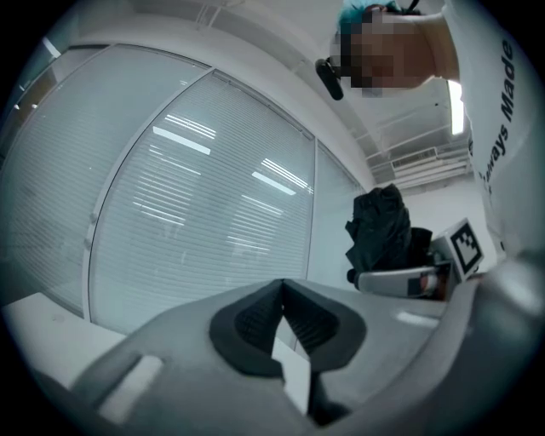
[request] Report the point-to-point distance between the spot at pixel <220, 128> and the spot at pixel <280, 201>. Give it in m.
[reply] It's about 0.67m.
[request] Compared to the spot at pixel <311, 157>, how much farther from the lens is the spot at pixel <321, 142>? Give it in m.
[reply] The gap is 0.22m.
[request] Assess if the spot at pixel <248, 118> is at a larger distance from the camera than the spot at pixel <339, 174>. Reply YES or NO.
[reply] NO
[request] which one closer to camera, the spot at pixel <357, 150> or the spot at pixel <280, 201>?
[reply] Closer: the spot at pixel <280, 201>
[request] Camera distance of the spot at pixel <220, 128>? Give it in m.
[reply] Close to 0.73m.
